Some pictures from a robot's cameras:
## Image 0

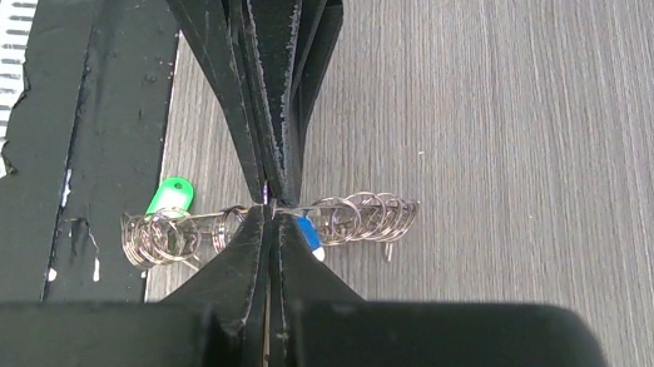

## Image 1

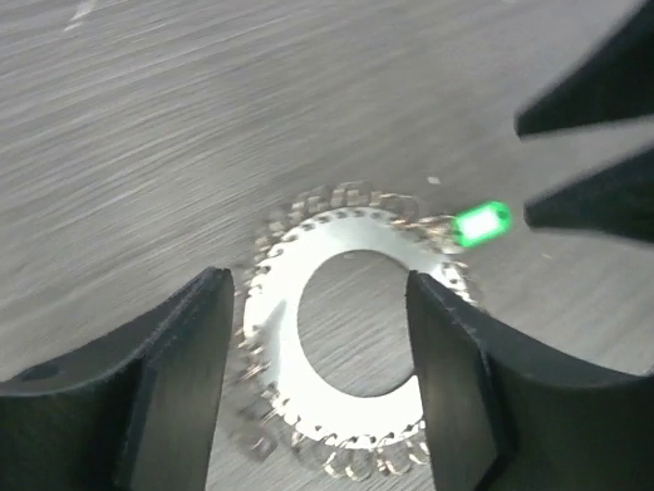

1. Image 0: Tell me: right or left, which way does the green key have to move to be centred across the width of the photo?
right
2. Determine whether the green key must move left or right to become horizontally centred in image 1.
left
